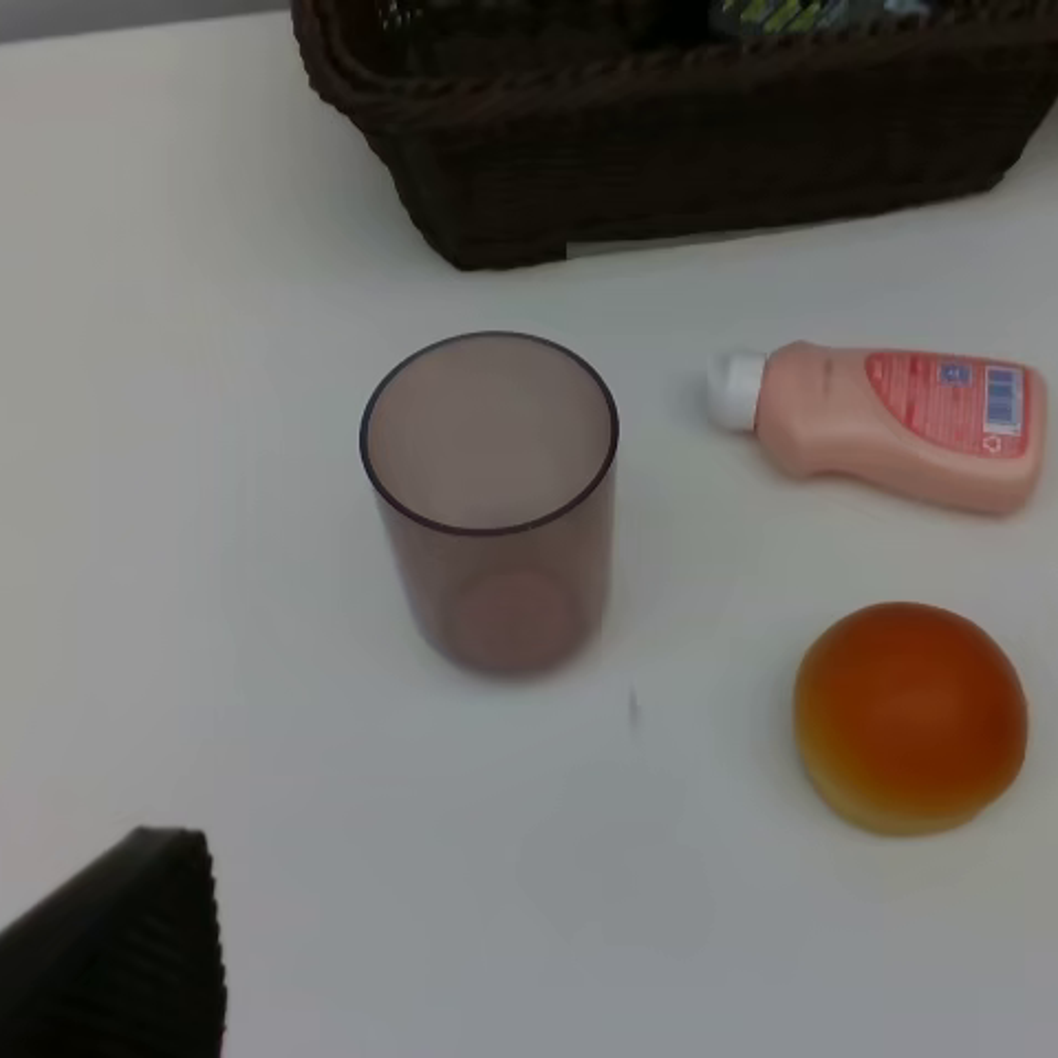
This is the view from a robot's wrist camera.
Query: Set the gripper width for the mauve cup at <492, 430>: how wide is it?
(1) 4 cm
(2) 6 cm
Result: (2) 6 cm
